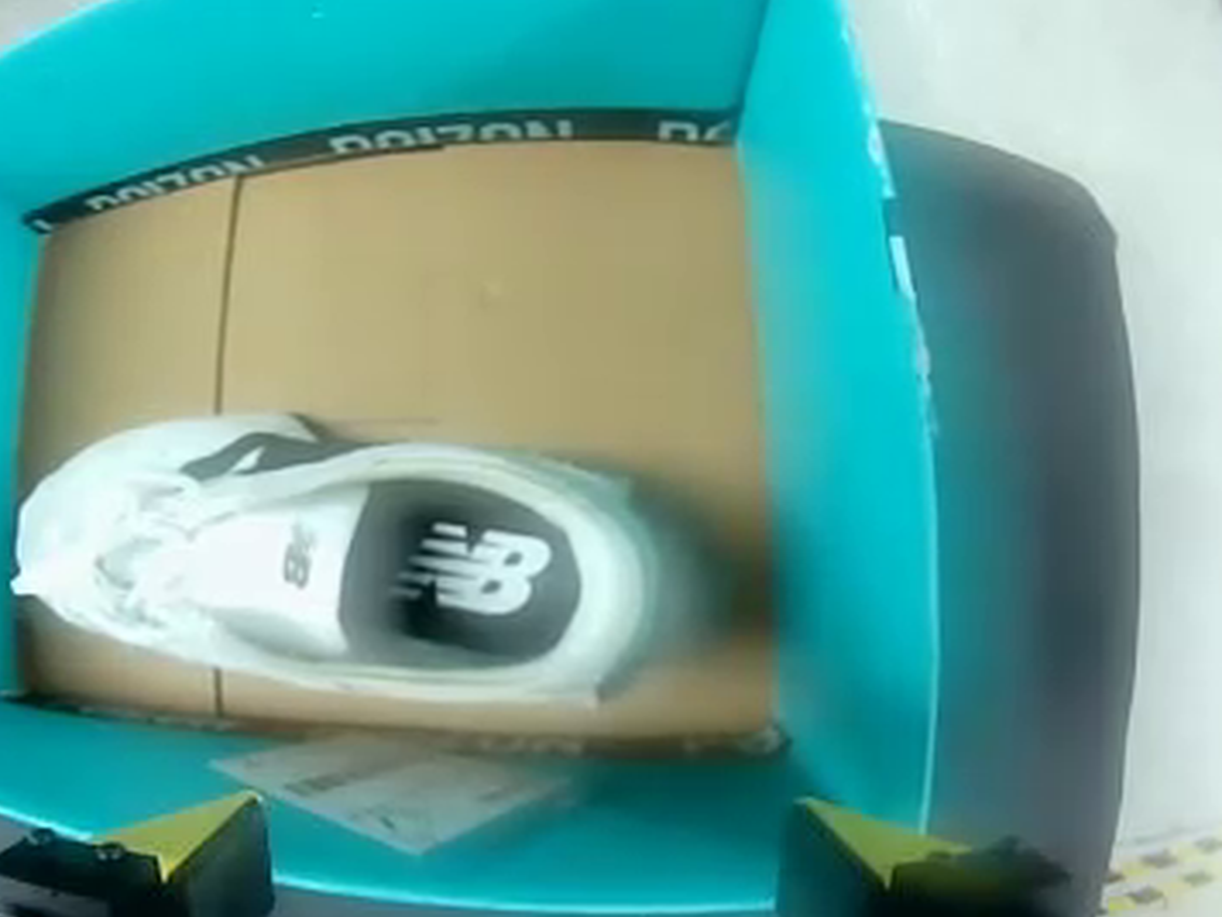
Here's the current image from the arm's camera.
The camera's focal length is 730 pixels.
Q1. Is the breadth of the white sneaker smaller than 0.04 m?
A) No
B) Yes
A1. A

Q2. Which one is farther, camera-wise: the white sneaker or the shoebox at [502, 176]?
A) the shoebox
B) the white sneaker
A2. A

Q3. Checking: how far is the teal box at [647, 5] from the white sneaker at [410, 571]?
A) 0.153 m
B) 0.225 m
A3. B

